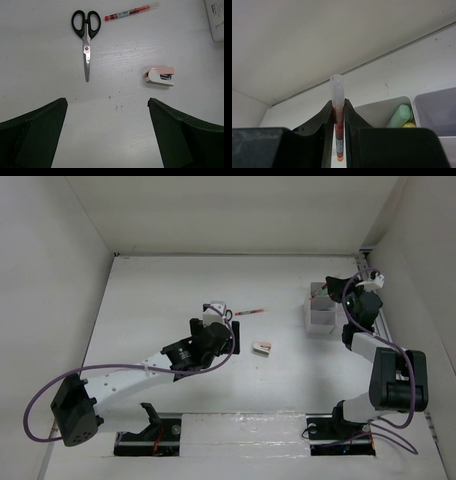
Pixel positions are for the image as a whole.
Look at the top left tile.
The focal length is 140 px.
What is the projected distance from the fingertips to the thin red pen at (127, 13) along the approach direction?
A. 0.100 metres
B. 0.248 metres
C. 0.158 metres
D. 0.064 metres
B.

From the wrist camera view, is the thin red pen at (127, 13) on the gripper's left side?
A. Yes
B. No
B.

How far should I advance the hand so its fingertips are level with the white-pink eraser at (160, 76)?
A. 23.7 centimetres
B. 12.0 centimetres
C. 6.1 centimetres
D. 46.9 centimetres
B.

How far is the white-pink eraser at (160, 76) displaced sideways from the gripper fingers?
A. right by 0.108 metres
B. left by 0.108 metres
A.

